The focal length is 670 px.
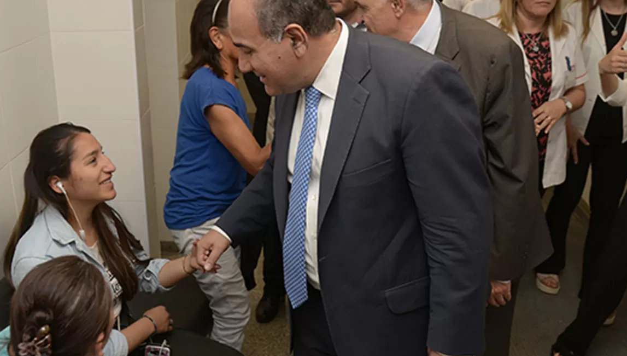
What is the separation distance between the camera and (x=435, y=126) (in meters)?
1.54

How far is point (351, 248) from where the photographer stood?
5.45 ft

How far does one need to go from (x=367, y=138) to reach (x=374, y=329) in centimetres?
51

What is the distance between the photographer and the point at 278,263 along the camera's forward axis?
3.24 m

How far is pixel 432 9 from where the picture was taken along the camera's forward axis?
2.16m

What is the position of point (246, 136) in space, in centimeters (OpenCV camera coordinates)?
(-24, -15, 246)

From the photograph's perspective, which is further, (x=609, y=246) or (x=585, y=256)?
(x=585, y=256)

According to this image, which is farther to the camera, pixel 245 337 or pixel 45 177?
pixel 245 337

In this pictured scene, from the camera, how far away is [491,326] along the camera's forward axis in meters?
2.47

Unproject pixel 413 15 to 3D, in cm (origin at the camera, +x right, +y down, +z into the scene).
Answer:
(32, -52, 215)

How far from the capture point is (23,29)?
229cm

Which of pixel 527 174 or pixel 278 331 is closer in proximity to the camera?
pixel 527 174

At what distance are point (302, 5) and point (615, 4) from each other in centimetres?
237

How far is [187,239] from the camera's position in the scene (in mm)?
2623

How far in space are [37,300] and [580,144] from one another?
9.22 ft

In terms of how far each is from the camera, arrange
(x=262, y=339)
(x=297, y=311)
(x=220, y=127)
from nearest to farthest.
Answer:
(x=297, y=311)
(x=220, y=127)
(x=262, y=339)

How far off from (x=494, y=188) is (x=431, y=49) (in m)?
0.48

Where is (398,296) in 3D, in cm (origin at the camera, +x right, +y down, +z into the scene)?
(21, 30, 170)

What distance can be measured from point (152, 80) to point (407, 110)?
234cm

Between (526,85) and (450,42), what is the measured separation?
0.30 metres

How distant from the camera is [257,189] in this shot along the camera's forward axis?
6.71 ft

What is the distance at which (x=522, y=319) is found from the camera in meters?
3.41

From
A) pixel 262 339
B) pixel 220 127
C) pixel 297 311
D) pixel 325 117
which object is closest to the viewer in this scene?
pixel 325 117
